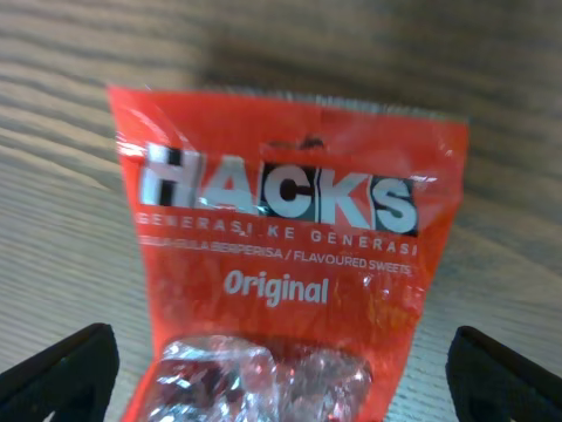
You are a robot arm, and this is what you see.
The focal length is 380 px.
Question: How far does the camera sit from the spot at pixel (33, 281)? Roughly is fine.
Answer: ~17 centimetres

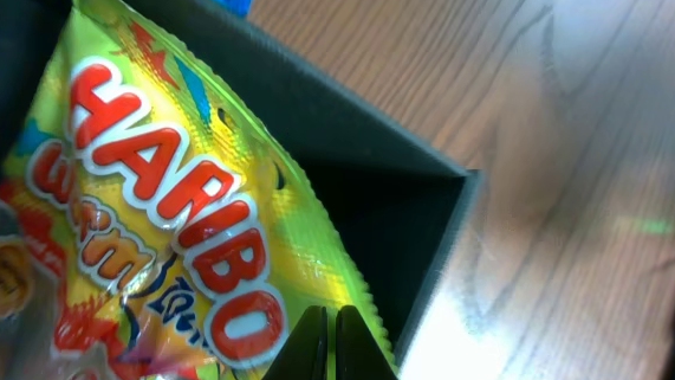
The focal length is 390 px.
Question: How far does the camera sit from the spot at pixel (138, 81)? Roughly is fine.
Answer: ~10 centimetres

